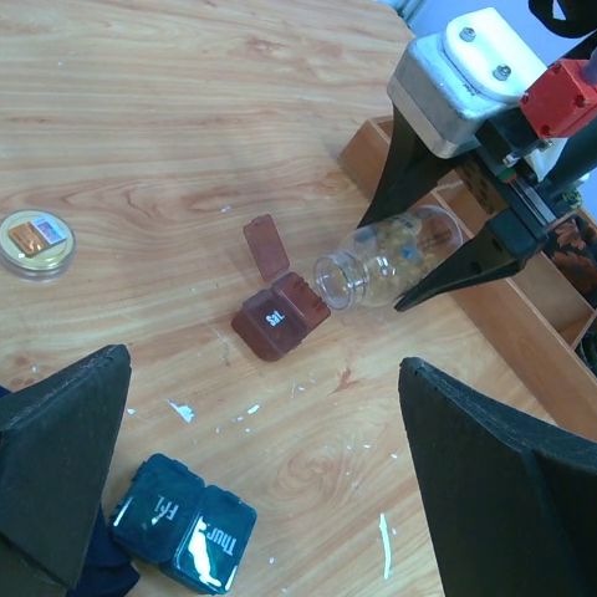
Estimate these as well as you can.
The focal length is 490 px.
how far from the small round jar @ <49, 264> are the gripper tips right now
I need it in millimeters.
160 mm
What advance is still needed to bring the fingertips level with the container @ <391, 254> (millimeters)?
128 mm
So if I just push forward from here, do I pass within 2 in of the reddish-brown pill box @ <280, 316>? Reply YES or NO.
NO
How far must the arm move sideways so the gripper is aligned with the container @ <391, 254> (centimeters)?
right: 7.3 cm
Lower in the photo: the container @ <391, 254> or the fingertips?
the fingertips
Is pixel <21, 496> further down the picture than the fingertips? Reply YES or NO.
YES
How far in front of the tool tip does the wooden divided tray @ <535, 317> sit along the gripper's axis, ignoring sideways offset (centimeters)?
16.2 cm
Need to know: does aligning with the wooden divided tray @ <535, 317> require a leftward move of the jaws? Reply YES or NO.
NO
